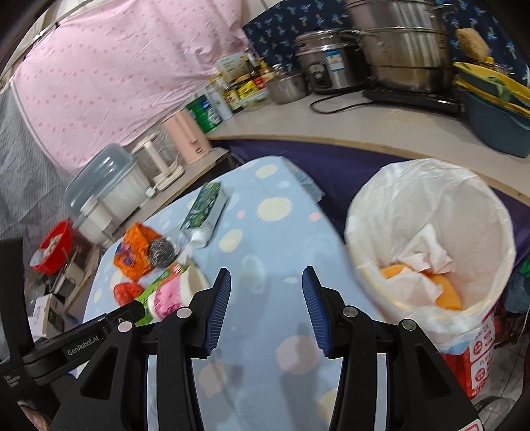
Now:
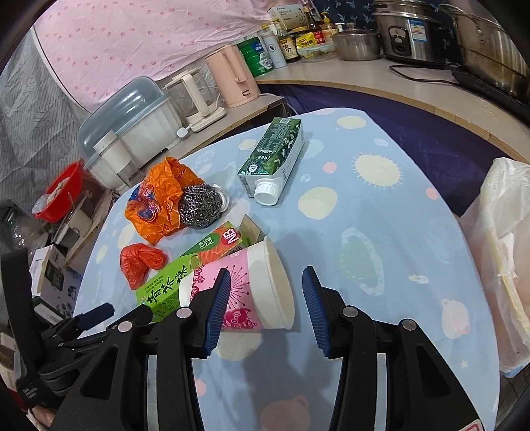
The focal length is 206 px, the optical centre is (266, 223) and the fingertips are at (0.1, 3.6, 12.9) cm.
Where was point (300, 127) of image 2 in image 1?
[221, 188]
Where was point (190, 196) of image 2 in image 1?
[154, 247]
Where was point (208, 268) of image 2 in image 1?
[163, 290]
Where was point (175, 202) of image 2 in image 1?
[145, 251]
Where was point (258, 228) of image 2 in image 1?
[194, 262]
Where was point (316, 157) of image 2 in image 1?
[233, 208]
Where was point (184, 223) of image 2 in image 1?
[153, 265]
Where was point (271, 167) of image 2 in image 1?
[198, 222]
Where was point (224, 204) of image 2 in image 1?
[175, 249]
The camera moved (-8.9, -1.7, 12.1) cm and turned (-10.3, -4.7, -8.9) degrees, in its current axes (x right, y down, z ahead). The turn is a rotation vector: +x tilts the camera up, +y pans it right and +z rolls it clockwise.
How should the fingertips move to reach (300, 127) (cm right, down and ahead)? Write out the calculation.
Match in image 1: (221, 188)
Lens distortion: too large to triangulate
Depth: about 26.7 cm
Right of the camera: about 4.9 cm
Down from the camera: about -13.5 cm
Offset = (right, down, depth) - fingertips = (4.9, -13.5, 26.7) - (0.1, 3.6, 12.9) = (4.8, -17.1, 13.8) cm
Between the fingers? no
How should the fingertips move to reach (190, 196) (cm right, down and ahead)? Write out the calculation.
Match in image 1: (154, 247)
Lens distortion: too large to triangulate
Depth: about 23.9 cm
Right of the camera: about -9.3 cm
Down from the camera: about -3.2 cm
Offset = (right, down, depth) - fingertips = (-9.3, -3.2, 23.9) - (0.1, 3.6, 12.9) = (-9.4, -6.8, 11.0) cm
Between the fingers? no
